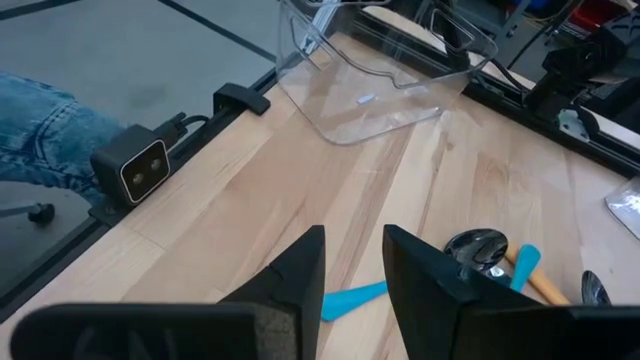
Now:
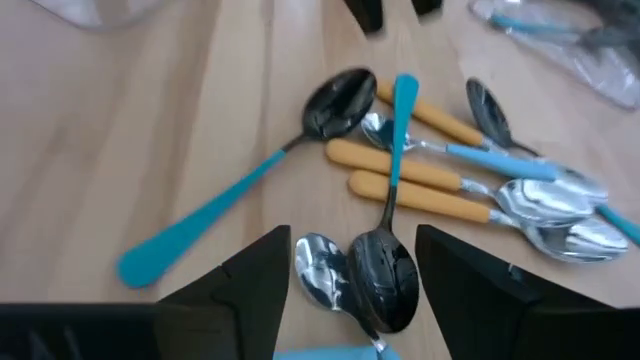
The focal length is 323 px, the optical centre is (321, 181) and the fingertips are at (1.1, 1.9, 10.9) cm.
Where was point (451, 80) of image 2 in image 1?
[569, 262]
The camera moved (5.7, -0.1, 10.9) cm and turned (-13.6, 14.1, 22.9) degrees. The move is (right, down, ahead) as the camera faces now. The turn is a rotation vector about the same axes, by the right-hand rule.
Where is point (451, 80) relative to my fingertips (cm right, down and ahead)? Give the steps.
In image 1: (569, 262)
Lens distortion: small
Corrected for the turn = (569, 262) rotated by (13.6, -14.1, -22.9) degrees = (459, 106)
Parallax in y = 106 - 80 = 26 px
Pixels from centre = 106 - 181 = -75 px
Depth = (focal length * move down - pixels from centre * move ahead) / parallax = (323 * (-0.1) - (-75) * 10.9) / 26 = (-32.3 - (-817.5)) / 26 = 785.2 / 26 = 30.2 cm
Right of the camera = (x - centre x) * depth / focal length = (451 - 321) * 30.2 / 323 = 12.2 cm
Down from the camera = (y - centre y) * depth / focal length = (80 - 181) * 30.2 / 323 = -9.4 cm
Offset = (right, down, depth) - fingertips = (12.2, -9.4, 30.2) - (1.1, 1.9, 10.9) = (11.1, -11.3, 19.3) cm
Between the fingers? no
